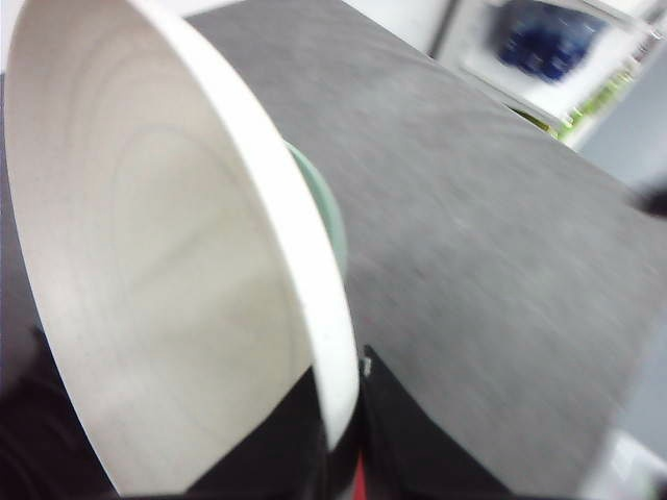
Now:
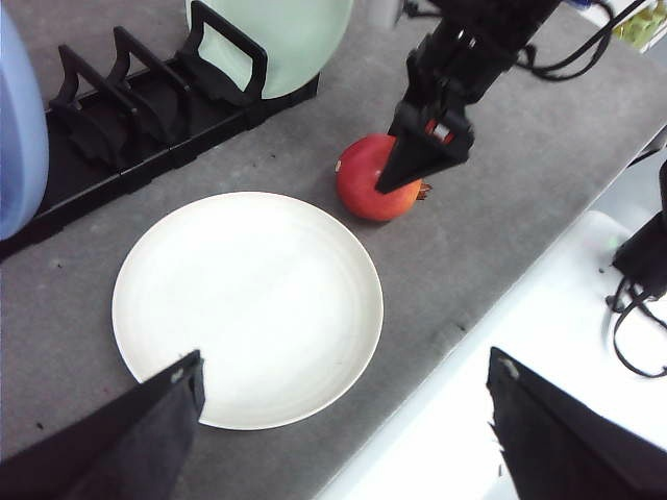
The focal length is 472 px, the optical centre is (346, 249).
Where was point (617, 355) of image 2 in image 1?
out of view
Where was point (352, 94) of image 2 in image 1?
hidden
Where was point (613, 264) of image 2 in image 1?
out of view
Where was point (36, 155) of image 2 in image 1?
out of view
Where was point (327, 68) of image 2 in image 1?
hidden
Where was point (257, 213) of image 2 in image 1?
out of view
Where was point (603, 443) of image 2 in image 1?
on the gripper
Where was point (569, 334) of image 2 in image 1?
out of view
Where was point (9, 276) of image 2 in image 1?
out of view
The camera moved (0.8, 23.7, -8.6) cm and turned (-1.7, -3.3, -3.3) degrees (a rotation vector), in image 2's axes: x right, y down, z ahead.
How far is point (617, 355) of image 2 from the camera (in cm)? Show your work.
Match in image 1: out of view, so can't triangulate
Depth by eye: about 43.4 cm
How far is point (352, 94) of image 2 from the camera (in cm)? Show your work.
Match in image 1: hidden, so can't triangulate
Depth by eye: about 56.4 cm
